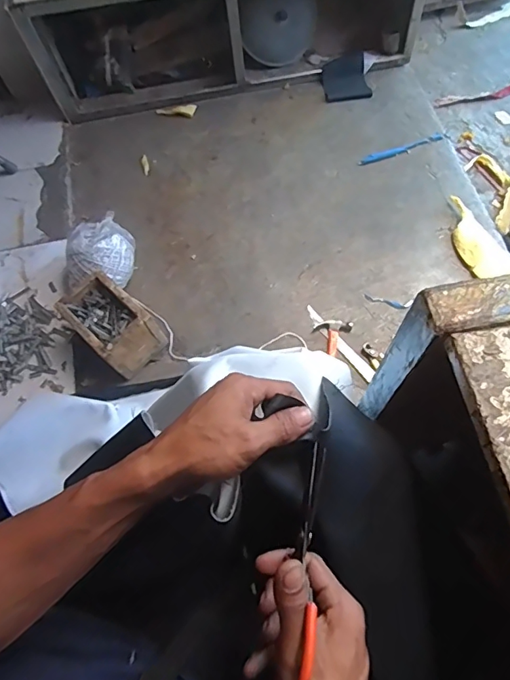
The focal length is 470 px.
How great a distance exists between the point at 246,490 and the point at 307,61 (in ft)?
4.942

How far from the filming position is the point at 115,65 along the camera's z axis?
1.446 m

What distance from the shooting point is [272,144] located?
4.732ft

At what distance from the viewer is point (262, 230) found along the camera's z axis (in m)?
1.346

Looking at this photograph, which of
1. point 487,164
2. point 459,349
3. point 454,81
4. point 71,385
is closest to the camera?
point 459,349

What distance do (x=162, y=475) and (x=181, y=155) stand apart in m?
1.301

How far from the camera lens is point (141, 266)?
129.8cm

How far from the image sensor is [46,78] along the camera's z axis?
1415mm

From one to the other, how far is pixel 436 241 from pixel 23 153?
1.261 meters

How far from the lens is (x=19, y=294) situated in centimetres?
127.6

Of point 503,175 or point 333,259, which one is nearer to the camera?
point 333,259

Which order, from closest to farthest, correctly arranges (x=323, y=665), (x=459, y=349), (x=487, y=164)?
1. (x=323, y=665)
2. (x=459, y=349)
3. (x=487, y=164)

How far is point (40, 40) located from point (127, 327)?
2.921 ft

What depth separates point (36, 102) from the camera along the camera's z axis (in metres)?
1.479

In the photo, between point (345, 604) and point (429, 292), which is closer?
point (345, 604)

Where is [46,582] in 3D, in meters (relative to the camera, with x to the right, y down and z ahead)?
(-0.147, 0.171, 0.362)

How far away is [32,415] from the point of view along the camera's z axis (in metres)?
1.119

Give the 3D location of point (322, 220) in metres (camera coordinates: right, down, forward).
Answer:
(0.198, -0.352, 1.354)

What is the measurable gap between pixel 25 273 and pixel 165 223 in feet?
1.278

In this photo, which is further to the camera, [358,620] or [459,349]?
[459,349]

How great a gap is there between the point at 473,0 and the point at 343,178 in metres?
1.133

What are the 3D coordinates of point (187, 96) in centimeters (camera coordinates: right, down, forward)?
(-22.0, -80.3, 151.8)

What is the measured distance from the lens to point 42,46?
1.324m
